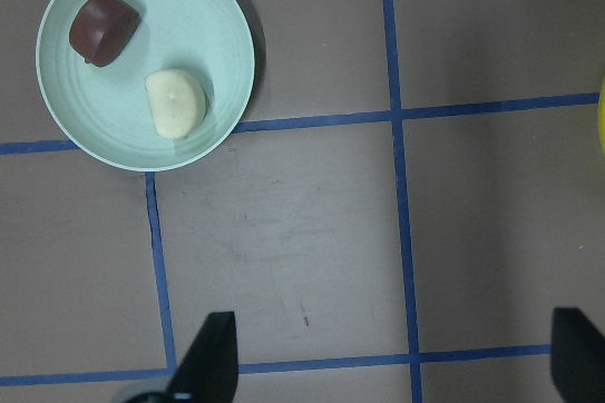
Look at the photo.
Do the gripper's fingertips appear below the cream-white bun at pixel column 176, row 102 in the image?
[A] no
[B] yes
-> [B]
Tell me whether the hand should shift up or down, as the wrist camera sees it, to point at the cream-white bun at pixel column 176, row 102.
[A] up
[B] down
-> [A]
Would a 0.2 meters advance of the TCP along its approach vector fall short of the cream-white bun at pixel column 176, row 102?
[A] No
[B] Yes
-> [B]
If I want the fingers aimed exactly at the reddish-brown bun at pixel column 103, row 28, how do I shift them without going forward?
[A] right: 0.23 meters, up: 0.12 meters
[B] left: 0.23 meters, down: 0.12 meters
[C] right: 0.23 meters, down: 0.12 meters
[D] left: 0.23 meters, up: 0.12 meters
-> [D]
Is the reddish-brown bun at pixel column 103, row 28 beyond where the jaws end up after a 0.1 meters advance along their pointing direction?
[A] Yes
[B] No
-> [A]
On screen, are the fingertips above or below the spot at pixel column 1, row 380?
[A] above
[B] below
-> [A]
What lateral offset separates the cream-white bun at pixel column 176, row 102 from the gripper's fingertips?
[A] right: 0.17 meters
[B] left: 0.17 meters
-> [B]
